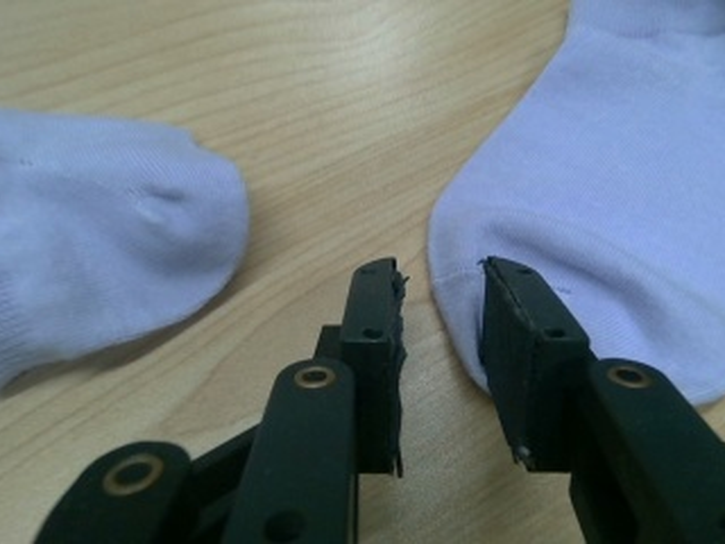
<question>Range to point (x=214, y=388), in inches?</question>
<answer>4.3 in</answer>
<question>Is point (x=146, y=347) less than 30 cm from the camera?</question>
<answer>yes</answer>
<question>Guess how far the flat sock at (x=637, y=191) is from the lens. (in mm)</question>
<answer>121 mm</answer>
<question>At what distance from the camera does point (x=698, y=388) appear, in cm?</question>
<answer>9.0 cm</answer>
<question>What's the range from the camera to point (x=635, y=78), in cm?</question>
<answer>15.4 cm</answer>
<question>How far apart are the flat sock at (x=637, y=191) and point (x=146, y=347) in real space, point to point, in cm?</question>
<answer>12.5 cm</answer>
